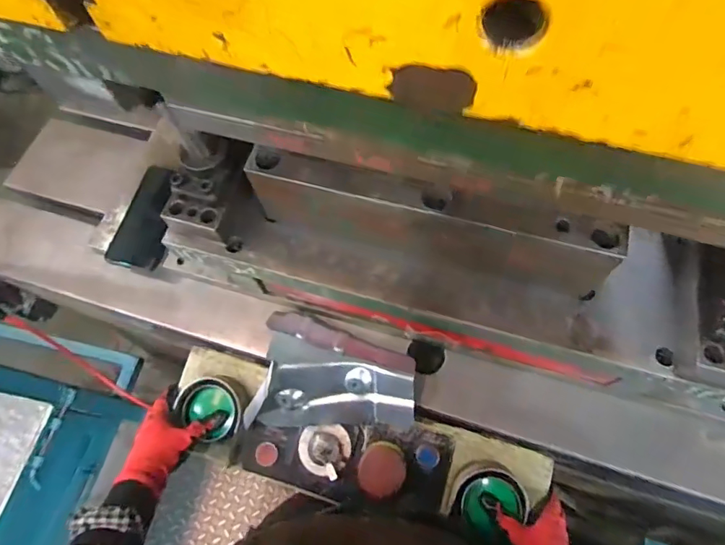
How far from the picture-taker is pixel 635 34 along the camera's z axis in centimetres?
15.3

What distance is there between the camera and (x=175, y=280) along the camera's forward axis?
0.714 m

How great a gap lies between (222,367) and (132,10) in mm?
533

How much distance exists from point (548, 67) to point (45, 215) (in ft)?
2.595

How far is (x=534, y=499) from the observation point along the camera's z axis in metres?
0.597

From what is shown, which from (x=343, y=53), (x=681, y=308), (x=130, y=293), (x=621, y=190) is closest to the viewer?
(x=343, y=53)

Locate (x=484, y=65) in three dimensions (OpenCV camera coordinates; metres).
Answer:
(0.048, -0.082, 0.183)

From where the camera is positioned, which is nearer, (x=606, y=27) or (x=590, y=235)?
(x=606, y=27)

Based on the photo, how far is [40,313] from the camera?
859mm

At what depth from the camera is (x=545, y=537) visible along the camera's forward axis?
1.715 ft

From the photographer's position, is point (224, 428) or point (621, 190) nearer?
point (621, 190)

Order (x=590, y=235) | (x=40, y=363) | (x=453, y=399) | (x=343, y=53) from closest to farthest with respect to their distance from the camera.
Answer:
(x=343, y=53) → (x=590, y=235) → (x=453, y=399) → (x=40, y=363)

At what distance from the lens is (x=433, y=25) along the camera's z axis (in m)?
0.173

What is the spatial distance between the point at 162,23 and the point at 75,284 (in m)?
0.650

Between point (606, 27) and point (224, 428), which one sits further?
point (224, 428)

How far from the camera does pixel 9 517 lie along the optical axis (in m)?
0.843

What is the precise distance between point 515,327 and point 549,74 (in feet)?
1.297

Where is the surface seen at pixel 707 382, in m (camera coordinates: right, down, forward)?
(0.338, 0.107, 0.468)

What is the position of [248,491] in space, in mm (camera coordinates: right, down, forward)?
(-184, 354, 792)

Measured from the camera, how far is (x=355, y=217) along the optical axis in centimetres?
55.9

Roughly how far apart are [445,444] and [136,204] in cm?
55.2

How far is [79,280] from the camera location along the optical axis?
746 mm

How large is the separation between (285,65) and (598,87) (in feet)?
0.448
